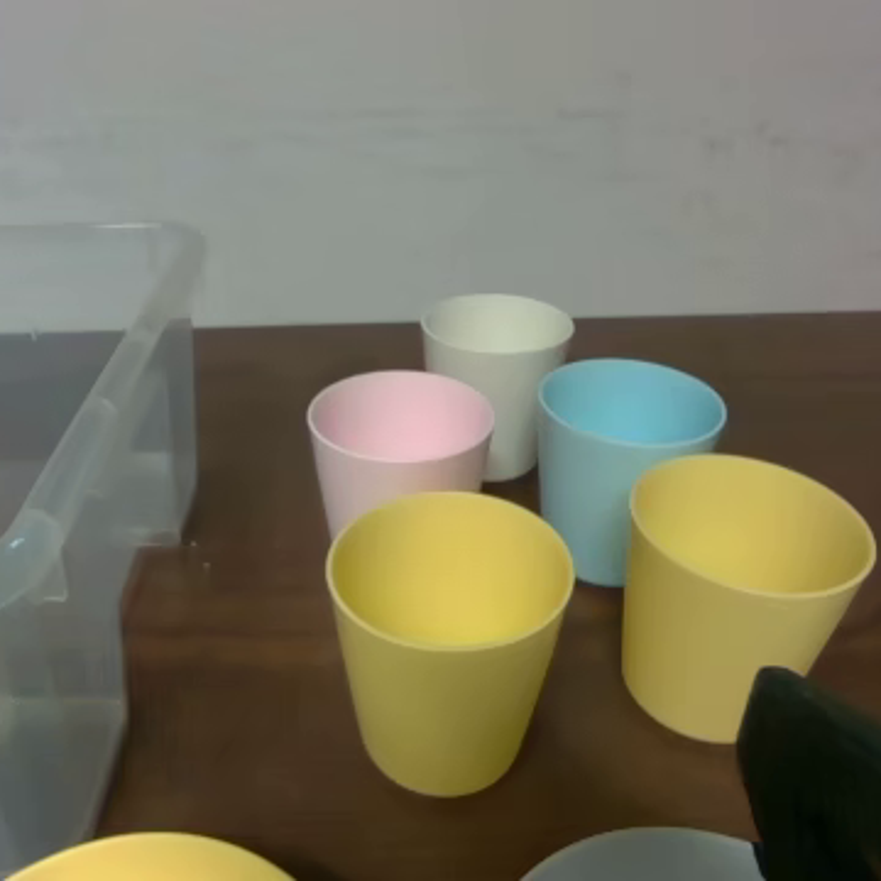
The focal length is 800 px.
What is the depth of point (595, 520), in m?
0.333
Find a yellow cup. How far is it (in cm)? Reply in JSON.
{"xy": [446, 566], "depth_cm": 28.3}
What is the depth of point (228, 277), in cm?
57.9
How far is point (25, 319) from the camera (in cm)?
39.0
